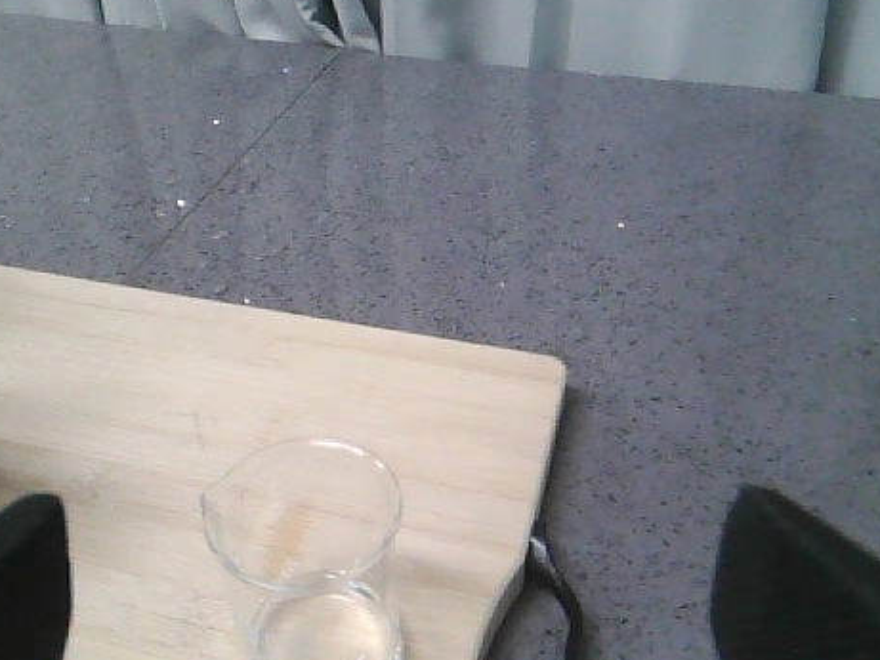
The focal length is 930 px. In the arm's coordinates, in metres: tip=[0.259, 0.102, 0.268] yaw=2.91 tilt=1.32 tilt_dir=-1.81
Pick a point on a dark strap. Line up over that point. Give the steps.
Dark strap: at (567, 643)
Spot straight below the gripper: below the picture
Error right in the picture ≈ 0.046 m
Error up in the picture ≈ 0.086 m
Picture right, in the arm's axes = (cos(yaw), sin(yaw)) = (cos(2.91), sin(2.91)) = (-0.973, 0.230)
Picture up, in the arm's axes = (-sin(yaw), cos(yaw)) = (-0.230, -0.973)
Move = error right * picture right + error up * picture up = 0.046 * (-0.973, 0.230) + 0.086 * (-0.230, -0.973) = (-0.065, -0.073) m
Goal = tip + move = (0.259, 0.102) + (-0.065, -0.073) = (0.194, 0.029) m
Distance to move = sqrt((-0.065)^2 + (-0.073)^2) = 0.098 m
Lined up to begin with (within 0.02 m)? 0.098 >= 0.02, so no
